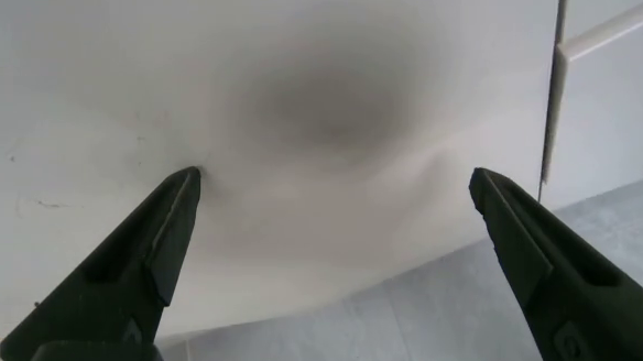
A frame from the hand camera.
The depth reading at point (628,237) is 505 mm.
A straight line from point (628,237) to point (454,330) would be 281 mm long.
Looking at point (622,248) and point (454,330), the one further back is point (454,330).
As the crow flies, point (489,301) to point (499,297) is 16 mm.
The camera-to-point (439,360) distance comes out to 594 mm.
